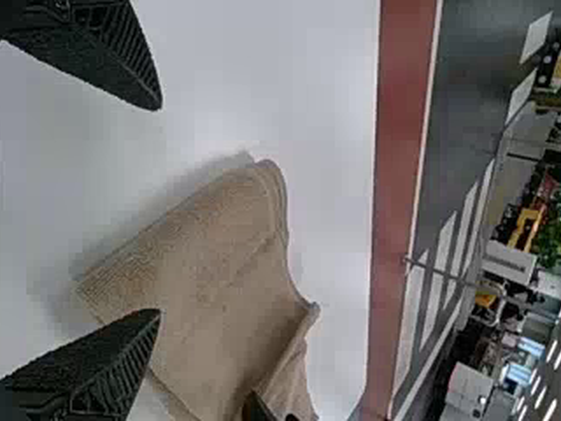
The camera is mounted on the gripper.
farther target (the spot at (190, 363), the spot at (414, 51)): the spot at (414, 51)
the towel located at (214, 271) z-depth: 0.31 metres
nearest to cam (the spot at (414, 100)|the spot at (391, 378)): the spot at (414, 100)
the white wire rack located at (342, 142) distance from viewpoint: white wire rack not visible
